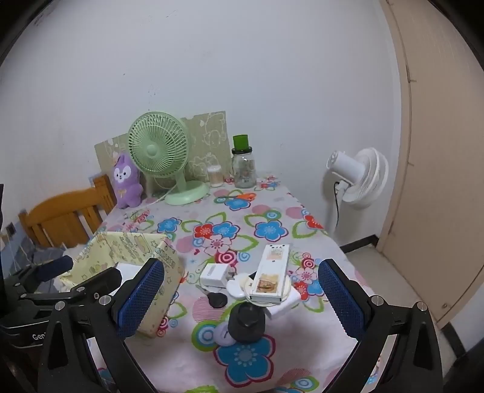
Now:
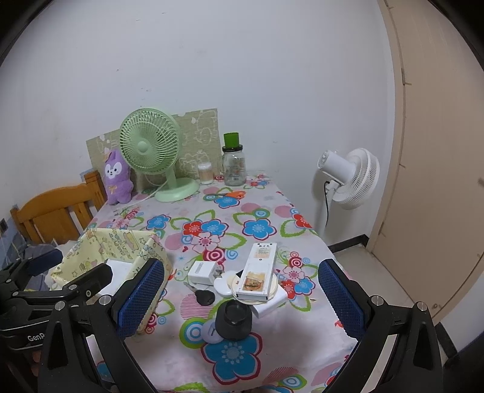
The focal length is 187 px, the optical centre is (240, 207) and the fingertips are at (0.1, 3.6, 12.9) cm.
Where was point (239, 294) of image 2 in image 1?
[253, 296]
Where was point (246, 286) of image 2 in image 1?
[259, 288]
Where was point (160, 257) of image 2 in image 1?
[171, 259]
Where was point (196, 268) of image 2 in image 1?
[208, 271]
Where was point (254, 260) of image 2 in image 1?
[267, 262]
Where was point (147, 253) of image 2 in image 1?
[158, 256]
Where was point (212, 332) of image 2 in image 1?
[225, 334]
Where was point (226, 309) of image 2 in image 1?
[239, 311]
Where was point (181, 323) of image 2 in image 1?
[193, 325]
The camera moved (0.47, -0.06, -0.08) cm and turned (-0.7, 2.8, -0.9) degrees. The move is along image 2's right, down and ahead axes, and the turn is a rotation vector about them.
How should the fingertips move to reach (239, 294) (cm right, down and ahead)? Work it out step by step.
Match in image 1: (253, 296)
Lens distortion: small
Without the rotation = (253, 296) rotated by (0.7, -2.8, 0.9) degrees = (242, 293)
Shift in x = 242 - 239 = 3 px, too small to triangulate
Depth by eye ~ 23.8 cm
Right of the camera ~ -0.1 cm
Down from the camera ~ 12.1 cm
Offset = (right, down, depth) - fingertips = (-0.1, 12.1, 23.8) - (0.1, 3.6, 12.9) = (-0.2, 8.5, 10.9) cm
Would the fingertips close on that exact spot? no
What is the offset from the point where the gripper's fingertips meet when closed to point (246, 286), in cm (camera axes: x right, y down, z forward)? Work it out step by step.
Match in image 1: (259, 288)
Lens distortion: small
Without the rotation = (259, 288) rotated by (0.7, -2.8, 0.9) degrees = (248, 285)
Shift in x = 248 - 246 = 2 px, too small to triangulate
Depth by eye ~ 24.1 cm
Right of the camera ~ 0.8 cm
Down from the camera ~ 10.9 cm
Offset = (right, down, depth) - fingertips = (0.8, 10.9, 24.1) - (0.1, 3.6, 12.9) = (0.7, 7.3, 11.2) cm
Would the fingertips close on that exact spot? no
